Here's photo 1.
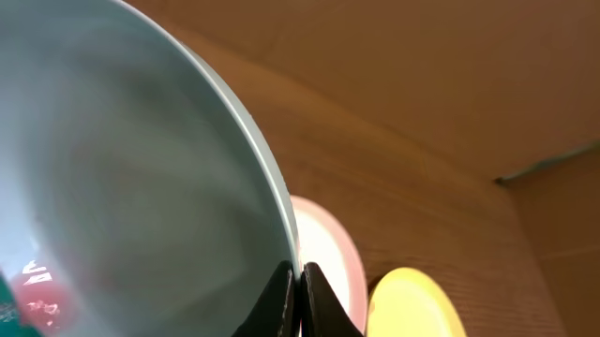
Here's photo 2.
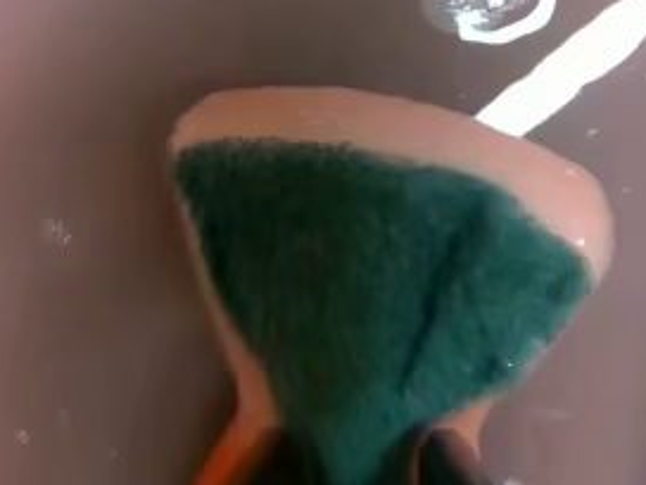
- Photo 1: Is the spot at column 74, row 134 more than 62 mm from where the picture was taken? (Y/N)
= Y
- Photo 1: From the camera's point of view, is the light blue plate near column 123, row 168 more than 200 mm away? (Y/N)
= N
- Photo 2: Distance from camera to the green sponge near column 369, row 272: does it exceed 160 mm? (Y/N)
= N
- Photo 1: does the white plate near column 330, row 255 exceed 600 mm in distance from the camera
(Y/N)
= N
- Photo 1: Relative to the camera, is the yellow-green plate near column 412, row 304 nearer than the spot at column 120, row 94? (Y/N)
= N
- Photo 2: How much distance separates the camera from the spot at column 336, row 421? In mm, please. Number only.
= 91
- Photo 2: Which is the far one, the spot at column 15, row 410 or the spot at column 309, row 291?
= spot at column 15, row 410
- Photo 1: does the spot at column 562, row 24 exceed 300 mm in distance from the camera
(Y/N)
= Y
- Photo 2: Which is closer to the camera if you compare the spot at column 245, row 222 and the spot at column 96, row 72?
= spot at column 245, row 222
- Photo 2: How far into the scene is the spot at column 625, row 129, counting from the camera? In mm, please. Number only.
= 122
